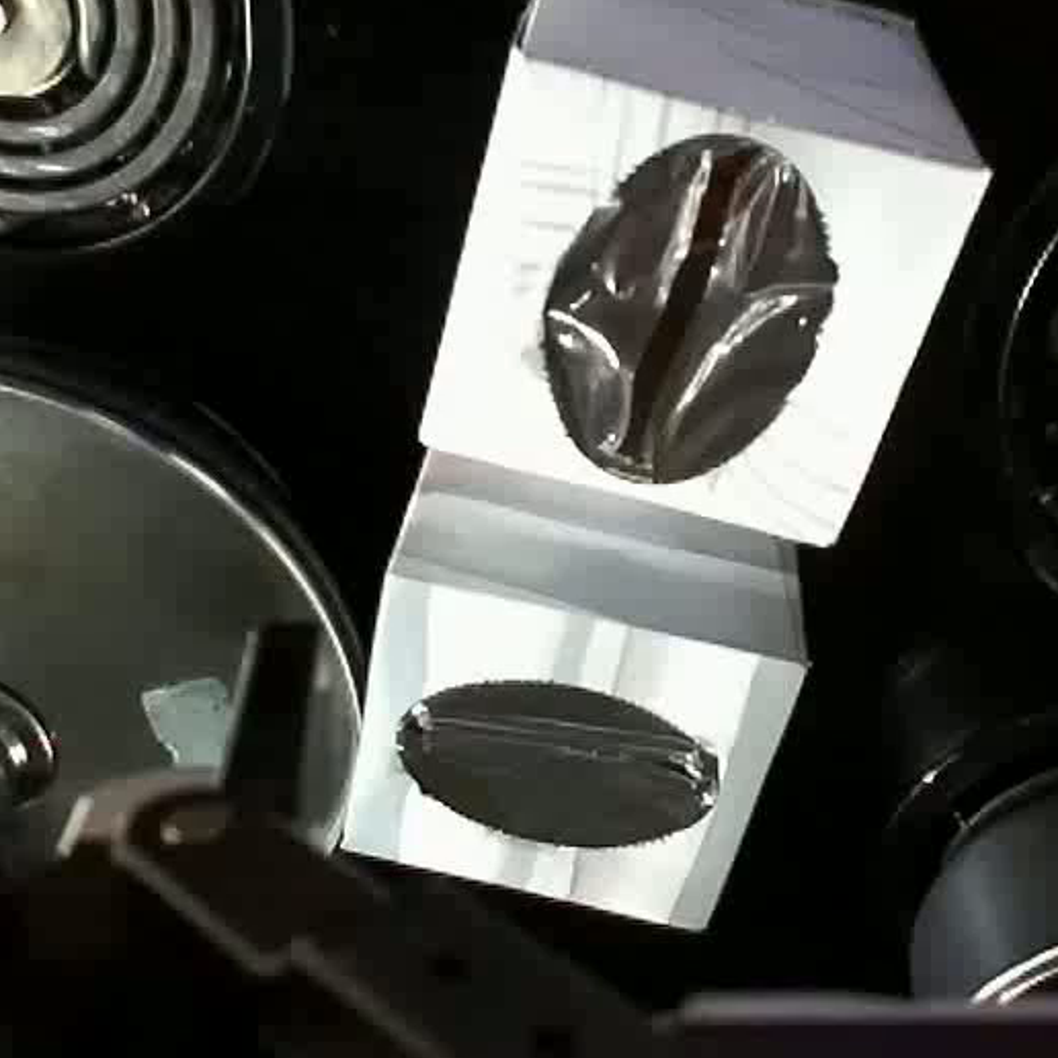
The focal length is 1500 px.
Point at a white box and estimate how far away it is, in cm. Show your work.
Pixel: (669, 54)
Endpoints: (479, 184), (936, 301)
Size in pixels = sqrt((936 - 479)**2 + (301 - 184)**2) = 472 px
True size ~ 11.0 cm
Distance = focal length * true size / size in pixels = 1500 * 11.0 / 472 = 35.0 cm
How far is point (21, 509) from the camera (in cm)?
48.1
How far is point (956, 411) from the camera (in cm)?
50.4
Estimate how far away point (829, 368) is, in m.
0.36
